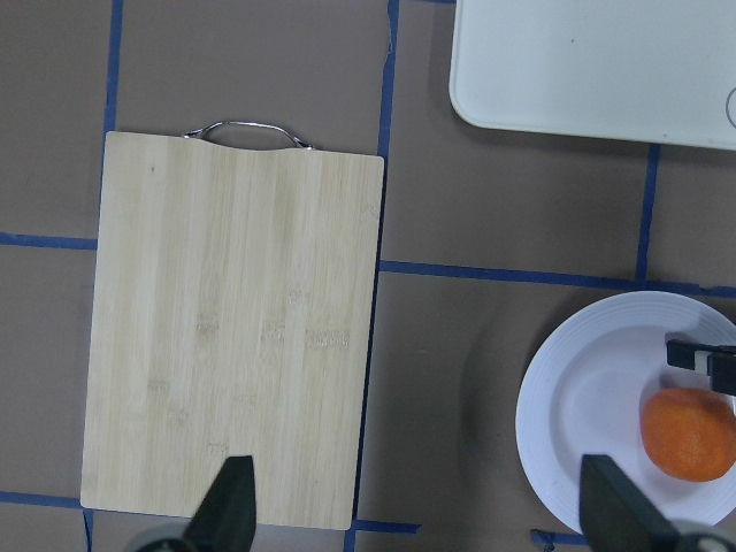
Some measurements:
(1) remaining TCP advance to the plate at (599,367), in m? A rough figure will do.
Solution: For the fingertips to be even with the plate at (599,367), the arm must advance 0.31 m.
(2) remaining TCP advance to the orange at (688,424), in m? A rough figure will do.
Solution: For the fingertips to be even with the orange at (688,424), the arm must advance 0.26 m.
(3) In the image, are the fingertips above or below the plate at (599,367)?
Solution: The fingertips appear below the plate at (599,367) in the image.
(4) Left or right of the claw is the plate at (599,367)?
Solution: Relative to my fingers, the plate at (599,367) is on my right.
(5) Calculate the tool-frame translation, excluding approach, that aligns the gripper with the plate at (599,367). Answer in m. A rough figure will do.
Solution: The in-plane displacement from the gripper axis to the plate at (599,367) amounts to 0.19 m to the right and 0.06 m down.
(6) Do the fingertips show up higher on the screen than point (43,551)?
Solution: Yes.
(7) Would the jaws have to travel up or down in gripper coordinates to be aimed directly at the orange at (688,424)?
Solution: For pointing at the orange at (688,424), the required vertical shift in the gripper's own frame is down.
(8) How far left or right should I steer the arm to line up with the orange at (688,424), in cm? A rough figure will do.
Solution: The off-center distance of the orange at (688,424) from the gripper centerline is 24 cm to the right.
